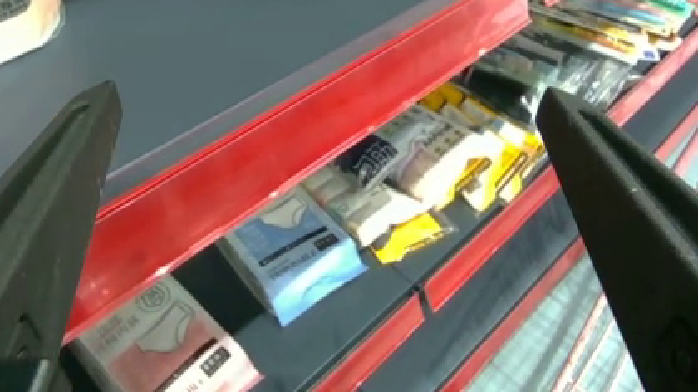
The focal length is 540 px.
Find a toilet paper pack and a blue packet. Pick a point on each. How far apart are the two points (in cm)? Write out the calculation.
Toilet paper pack: pixel (162, 357), depth ≈ 52.4 cm
Blue packet: pixel (290, 253), depth ≈ 61.3 cm
Gap across the image ≈ 14.8 cm
Depth gap = 61.3 − 52.4 = 8.9 cm
Straight-line distance = √(gap across the image² + depth gap²) = √(14.8² + 8.9²) = 17.3 cm
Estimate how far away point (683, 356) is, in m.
0.078
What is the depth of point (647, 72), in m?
0.920
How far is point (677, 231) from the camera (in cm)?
8.4
